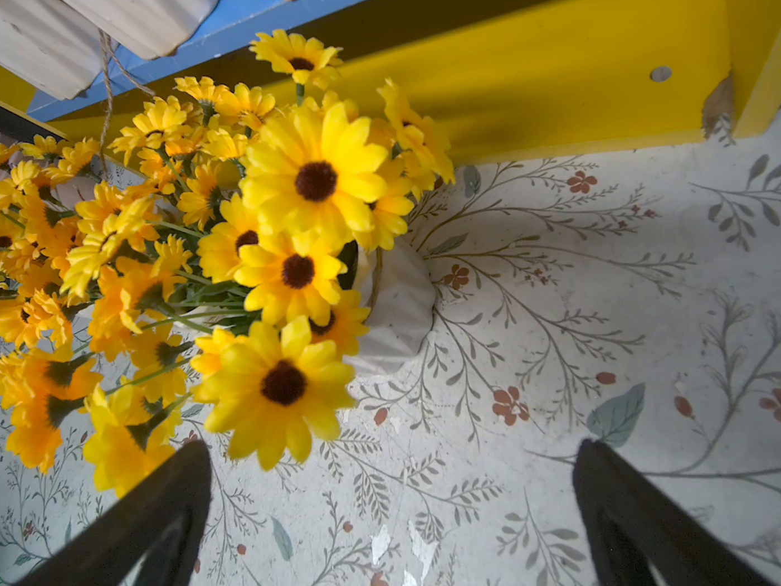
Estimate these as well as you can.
- in-hand camera vertical offset from the gripper's centerline to the white ribbed sunflower pot at x=4, y=17: 103 mm up
- the white ribbed sunflower pot at x=4, y=17 lateral side vs the fingertips: Left
- estimated depth of the white ribbed sunflower pot at x=4, y=17: 222 mm
